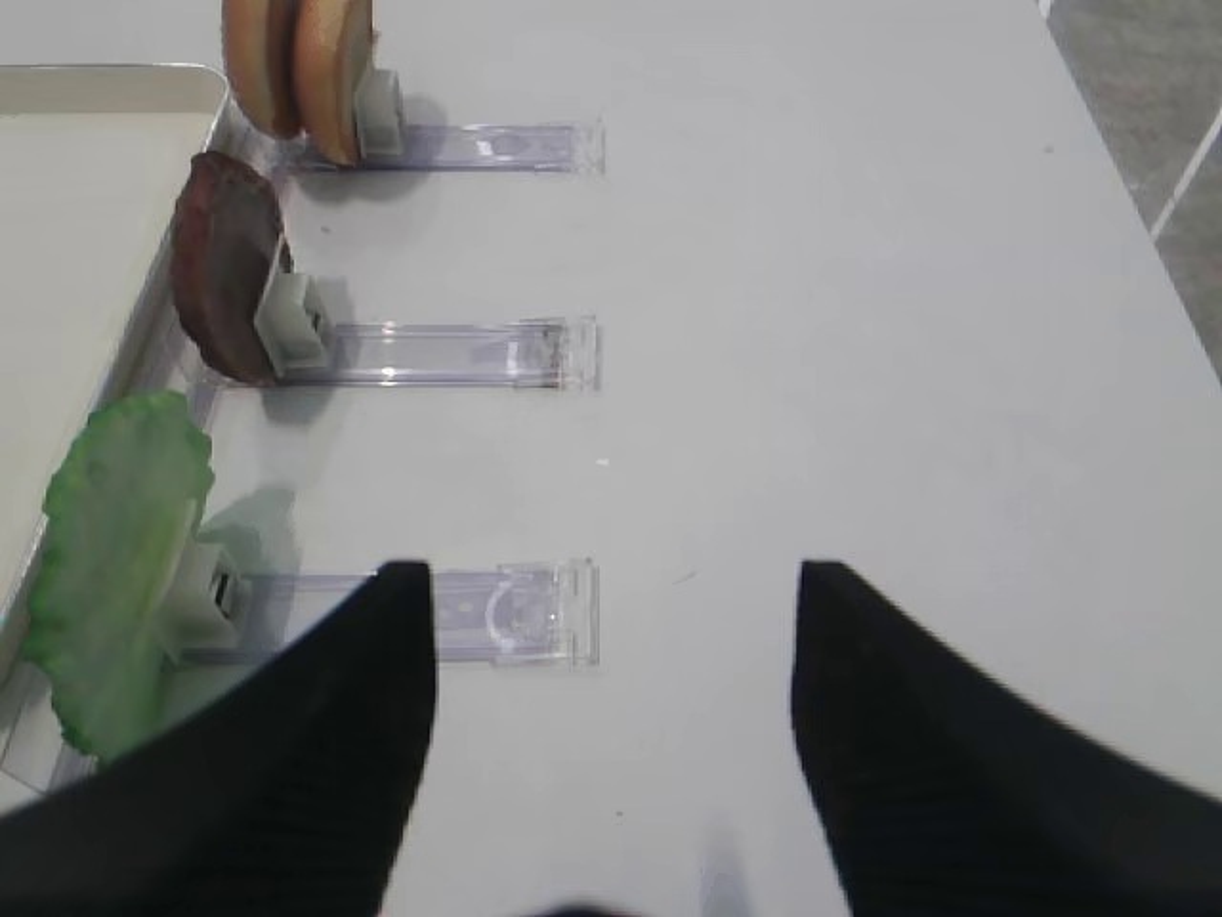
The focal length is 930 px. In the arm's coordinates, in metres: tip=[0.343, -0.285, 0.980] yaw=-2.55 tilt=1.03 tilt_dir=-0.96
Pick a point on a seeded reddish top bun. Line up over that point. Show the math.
Seeded reddish top bun: at (260, 27)
Where the gripper would land: (623, 916)
Gap right in the picture ≈ -0.157 m
Gap up in the picture ≈ 0.334 m
Picture right, in the arm's axes = (cos(yaw), sin(yaw)) = (cos(-2.55), sin(-2.55)) = (-0.830, -0.558)
Picture up, in the arm's axes = (-sin(yaw), cos(yaw)) = (0.558, -0.830)
Move = gap right * picture right + gap up * picture up = -0.157 * (-0.830, -0.558) + 0.334 * (0.558, -0.830) = (0.317, -0.190) m
New position = tip + move = (0.343, -0.285) + (0.317, -0.190) = (0.660, -0.475) m
Distance to move = sqrt(0.317^2 + (-0.190)^2) = 0.370 m
Already lined up (within 0.02 m)? 0.370 >= 0.02, so no
